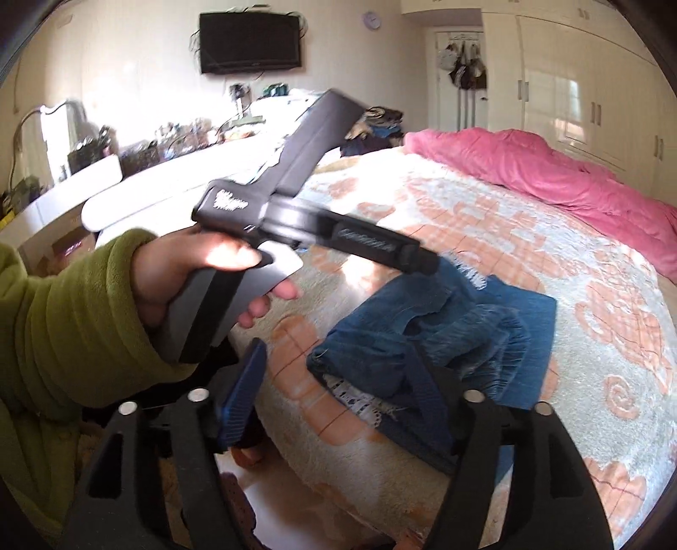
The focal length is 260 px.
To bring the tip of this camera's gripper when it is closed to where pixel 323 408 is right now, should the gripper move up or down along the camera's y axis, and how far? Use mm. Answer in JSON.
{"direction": "down", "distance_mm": 81}

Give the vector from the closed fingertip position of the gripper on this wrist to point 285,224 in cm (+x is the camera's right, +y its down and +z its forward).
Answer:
(-2.8, -6.5, 0.2)

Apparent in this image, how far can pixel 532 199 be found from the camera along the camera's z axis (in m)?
0.614

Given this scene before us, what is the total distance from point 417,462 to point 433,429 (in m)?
0.132

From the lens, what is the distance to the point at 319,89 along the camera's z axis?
1.727m

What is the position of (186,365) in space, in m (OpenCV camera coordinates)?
(-0.105, 0.061, 0.153)

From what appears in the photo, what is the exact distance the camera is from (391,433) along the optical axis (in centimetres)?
16.9

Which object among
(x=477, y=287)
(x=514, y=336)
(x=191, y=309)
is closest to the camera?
(x=191, y=309)

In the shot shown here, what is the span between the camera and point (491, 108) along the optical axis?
186.9 cm

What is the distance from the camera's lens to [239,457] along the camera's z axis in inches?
20.19

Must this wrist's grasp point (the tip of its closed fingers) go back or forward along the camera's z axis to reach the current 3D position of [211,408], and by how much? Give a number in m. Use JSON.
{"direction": "back", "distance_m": 0.059}

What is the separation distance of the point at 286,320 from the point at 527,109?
285.6cm

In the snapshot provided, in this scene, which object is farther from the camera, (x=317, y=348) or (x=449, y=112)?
(x=449, y=112)

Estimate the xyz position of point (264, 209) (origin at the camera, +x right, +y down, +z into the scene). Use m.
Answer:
(-0.037, -0.036, 0.128)

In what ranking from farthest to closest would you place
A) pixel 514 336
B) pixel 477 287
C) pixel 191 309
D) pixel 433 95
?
pixel 433 95
pixel 477 287
pixel 514 336
pixel 191 309

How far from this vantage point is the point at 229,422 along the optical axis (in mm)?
67

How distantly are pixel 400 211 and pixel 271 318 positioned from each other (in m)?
0.344

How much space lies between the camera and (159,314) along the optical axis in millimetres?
138

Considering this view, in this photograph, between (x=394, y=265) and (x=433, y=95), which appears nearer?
(x=394, y=265)

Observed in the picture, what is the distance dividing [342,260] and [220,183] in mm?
262

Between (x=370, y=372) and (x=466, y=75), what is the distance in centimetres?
362.1

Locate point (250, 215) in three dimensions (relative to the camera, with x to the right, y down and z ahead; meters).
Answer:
(-0.044, -0.032, 0.126)

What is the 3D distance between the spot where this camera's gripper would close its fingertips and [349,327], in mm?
87

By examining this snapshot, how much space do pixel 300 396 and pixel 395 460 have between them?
0.107m

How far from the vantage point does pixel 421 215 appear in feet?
1.601

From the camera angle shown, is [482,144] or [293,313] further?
[482,144]

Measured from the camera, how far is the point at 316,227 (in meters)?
0.134
